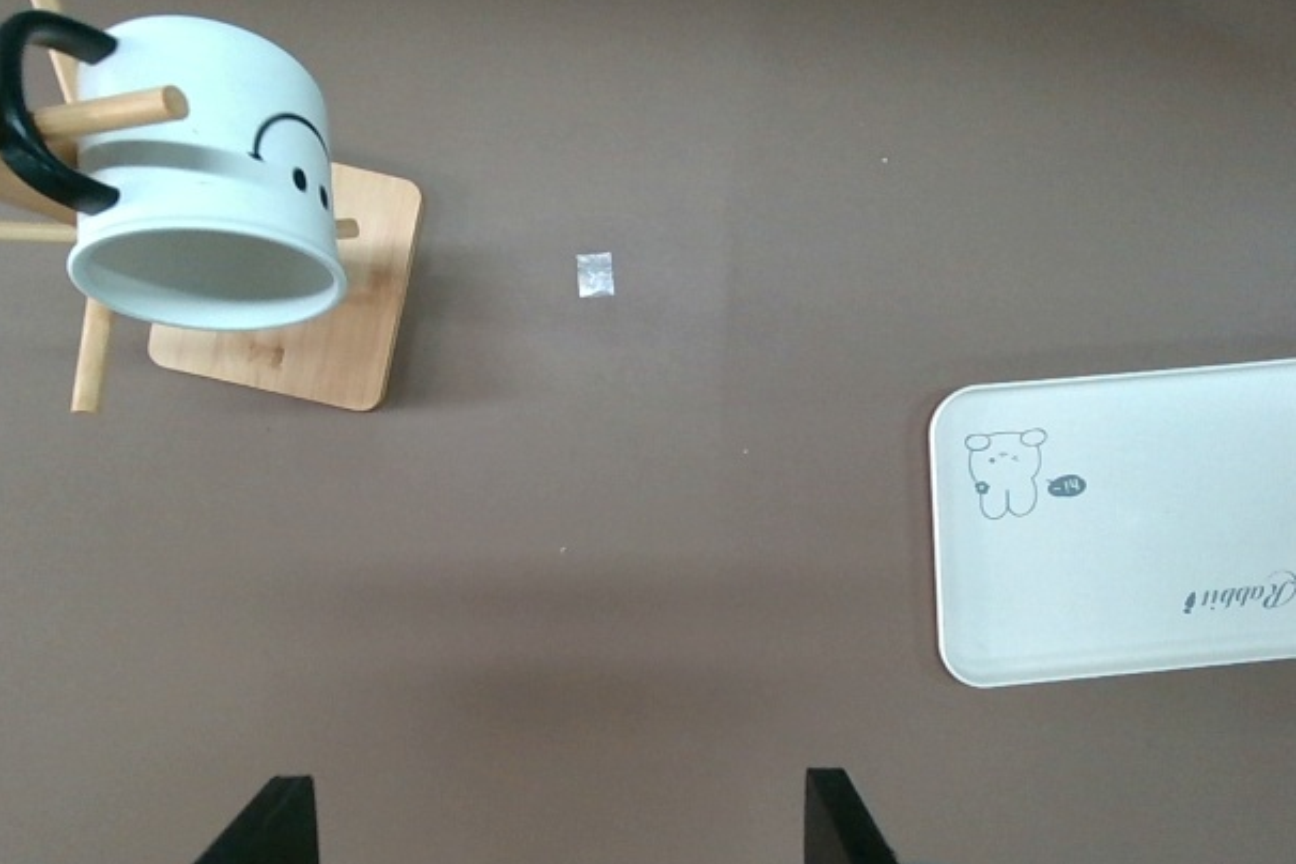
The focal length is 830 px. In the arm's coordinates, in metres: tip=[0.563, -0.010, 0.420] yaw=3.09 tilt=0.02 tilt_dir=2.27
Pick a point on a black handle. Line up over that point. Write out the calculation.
Black handle: at (16, 135)
Where the gripper would land: (595, 503)
Offset right in the image ~ -0.167 m
Offset up in the image ~ 0.159 m
Image right, in the arm's axes = (cos(yaw), sin(yaw)) = (cos(3.09), sin(3.09)) = (-0.999, 0.052)
Image up, in the arm's axes = (-sin(yaw), cos(yaw)) = (-0.052, -0.999)
Move = offset right * image right + offset up * image up = -0.167 * (-0.999, 0.052) + 0.159 * (-0.052, -0.999) = (0.159, -0.168) m
Target = tip + move = (0.563, -0.010) + (0.159, -0.168) = (0.722, -0.178) m
Length of the move = sqrt(0.159**2 + (-0.168)**2) = 0.231 m
Lined up before the move (within 0.02 m)? 0.231 >= 0.02, so no
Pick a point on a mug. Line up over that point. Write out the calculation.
Mug: at (206, 210)
Where the gripper would land: (595, 503)
Offset right in the image ~ -0.122 m
Offset up in the image ~ 0.141 m
Image right, in the arm's axes = (cos(yaw), sin(yaw)) = (cos(3.09), sin(3.09)) = (-0.999, 0.052)
Image up, in the arm's axes = (-sin(yaw), cos(yaw)) = (-0.052, -0.999)
Move = offset right * image right + offset up * image up = -0.122 * (-0.999, 0.052) + 0.141 * (-0.052, -0.999) = (0.115, -0.147) m
Target = tip + move = (0.563, -0.010) + (0.115, -0.147) = (0.678, -0.157) m
Length of the move = sqrt(0.115**2 + (-0.147)**2) = 0.187 m
Lined up before the move (within 0.02 m)? 0.187 >= 0.02, so no
